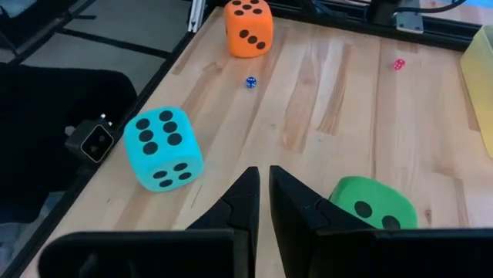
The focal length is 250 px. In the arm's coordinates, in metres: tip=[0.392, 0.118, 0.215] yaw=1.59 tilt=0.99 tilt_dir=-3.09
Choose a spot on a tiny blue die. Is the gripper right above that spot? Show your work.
Tiny blue die: pixel (250, 82)
Spot straight below the gripper: (264, 266)
Gap right in the picture ~ -0.012 m
Gap up in the picture ~ 0.285 m
Picture right, in the arm's axes = (cos(yaw), sin(yaw)) = (cos(1.59), sin(1.59)) = (-0.019, 1.000)
Picture up, in the arm's axes = (-sin(yaw), cos(yaw)) = (-1.000, -0.019)
Move = gap right * picture right + gap up * picture up = -0.012 * (-0.019, 1.000) + 0.285 * (-1.000, -0.019) = (-0.285, -0.017) m
Goal = tip + move = (0.392, 0.118) + (-0.285, -0.017) = (0.107, 0.101) m
Distance to move = sqrt((-0.285)**2 + (-0.017)**2) = 0.286 m
Lined up (within 0.02 m)? 0.286 >= 0.02, so no
